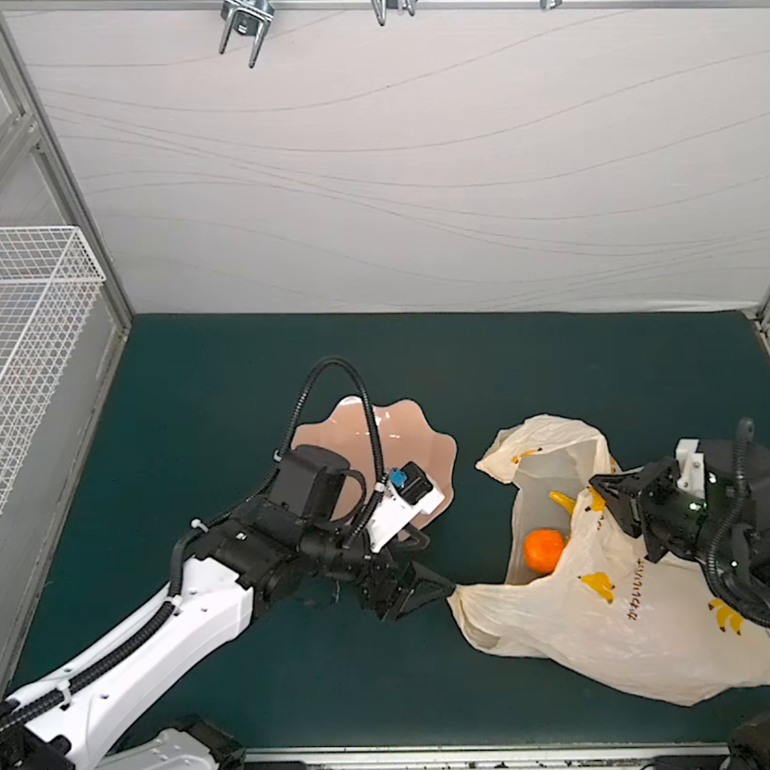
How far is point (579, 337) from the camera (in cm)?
123.7
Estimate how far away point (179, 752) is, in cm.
62.0
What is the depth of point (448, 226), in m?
1.135
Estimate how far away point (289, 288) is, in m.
1.230
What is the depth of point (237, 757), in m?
0.683
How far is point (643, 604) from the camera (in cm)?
72.4
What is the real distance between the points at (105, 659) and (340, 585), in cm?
26.6
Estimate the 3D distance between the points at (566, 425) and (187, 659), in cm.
51.6
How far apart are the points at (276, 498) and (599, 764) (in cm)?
50.5
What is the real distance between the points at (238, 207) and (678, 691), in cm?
91.0
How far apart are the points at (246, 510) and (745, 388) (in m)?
0.878
